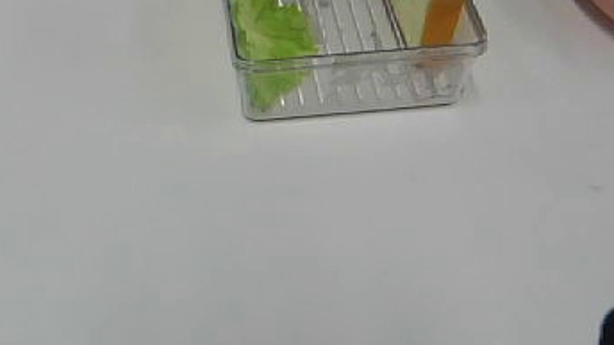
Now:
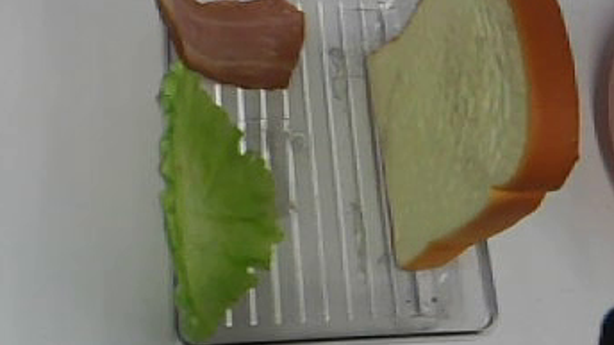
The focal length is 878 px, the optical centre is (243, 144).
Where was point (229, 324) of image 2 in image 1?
[283, 104]
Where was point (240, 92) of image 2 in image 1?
out of view
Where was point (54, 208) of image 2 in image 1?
[141, 49]
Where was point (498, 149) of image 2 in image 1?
out of view
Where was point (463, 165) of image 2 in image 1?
out of view
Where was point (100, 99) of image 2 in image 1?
out of view
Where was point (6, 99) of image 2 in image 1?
out of view
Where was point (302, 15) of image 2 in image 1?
out of view
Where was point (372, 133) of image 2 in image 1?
out of view
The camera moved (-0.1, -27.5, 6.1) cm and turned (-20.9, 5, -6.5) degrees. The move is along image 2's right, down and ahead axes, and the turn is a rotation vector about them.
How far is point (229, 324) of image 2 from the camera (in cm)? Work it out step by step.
Same point in image 1: (283, 104)
Lens distortion: small
Corrected for the turn = (283, 104) rotated by (20.9, -5, 6.5) degrees = (230, -236)
Disparity in y = -236 - 324 = -560 px
Pixels from centre = -236 - 144 = -380 px
Depth = (focal length * move down - pixels from centre * move ahead) / disparity = (878 * (-27.5) - (-380) * 6.1) / (-560) = (-24145 - (-2318)) / (-560) = -21827 / (-560) = 39.0 cm
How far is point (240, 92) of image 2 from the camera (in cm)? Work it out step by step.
Same point in image 1: out of view, so can't triangulate
Depth ~ 43.0 cm
